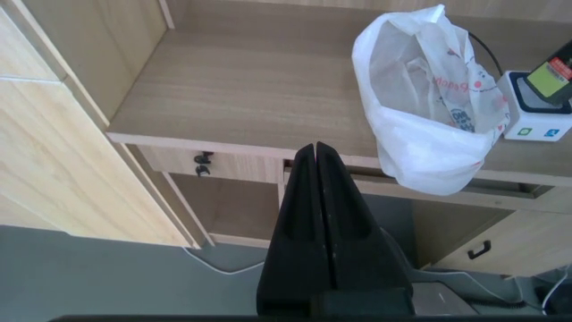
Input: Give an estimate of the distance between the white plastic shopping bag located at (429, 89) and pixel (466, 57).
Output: The segment joining the white plastic shopping bag located at (429, 89) and pixel (466, 57) has a length of 80 millimeters.
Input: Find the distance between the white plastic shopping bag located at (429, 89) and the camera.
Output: The depth of the white plastic shopping bag located at (429, 89) is 567 millimeters.
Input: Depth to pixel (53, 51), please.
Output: The depth of pixel (53, 51) is 394 millimeters.
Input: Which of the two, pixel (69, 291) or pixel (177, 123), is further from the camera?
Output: Of the pair pixel (69, 291) and pixel (177, 123), the one farther out is pixel (69, 291).
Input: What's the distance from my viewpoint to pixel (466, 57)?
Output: Pixel (466, 57) is at a depth of 514 millimeters.
